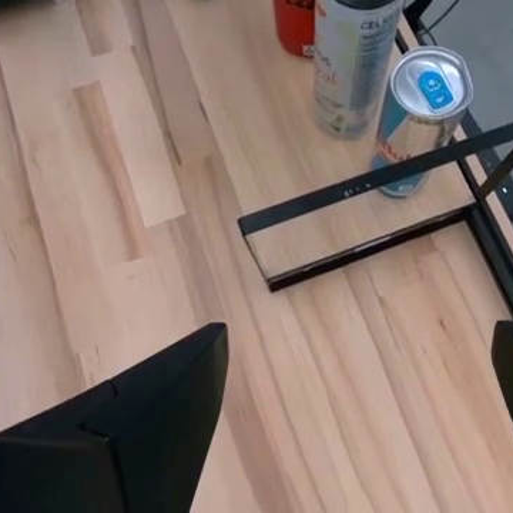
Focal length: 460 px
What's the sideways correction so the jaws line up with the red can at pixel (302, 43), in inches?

left 1.1

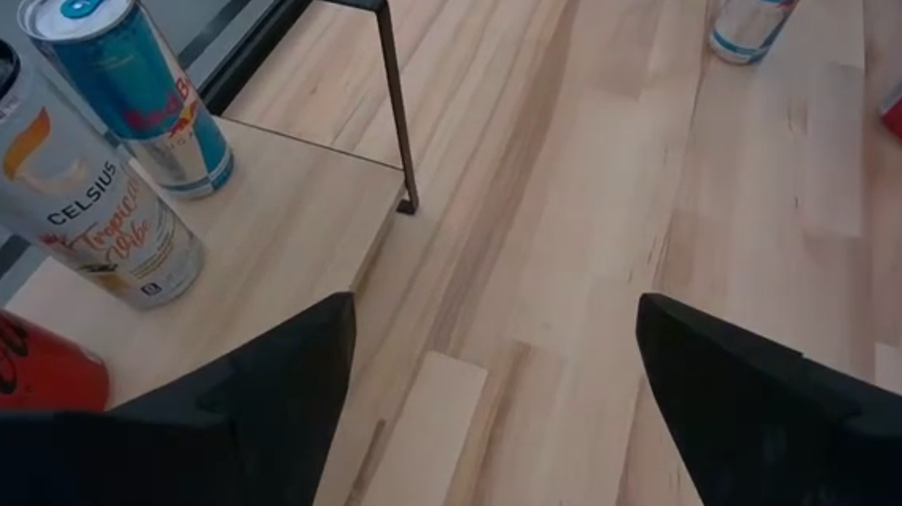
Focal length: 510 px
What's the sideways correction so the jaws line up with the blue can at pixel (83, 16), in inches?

left 7.5

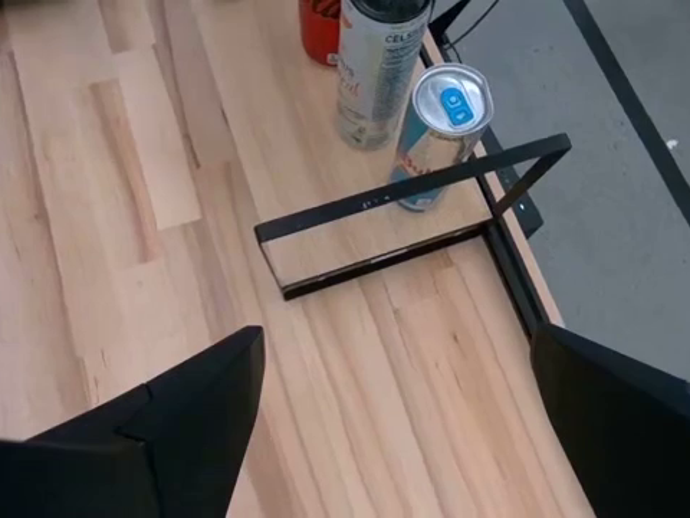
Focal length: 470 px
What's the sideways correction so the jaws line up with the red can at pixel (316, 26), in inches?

left 1.9

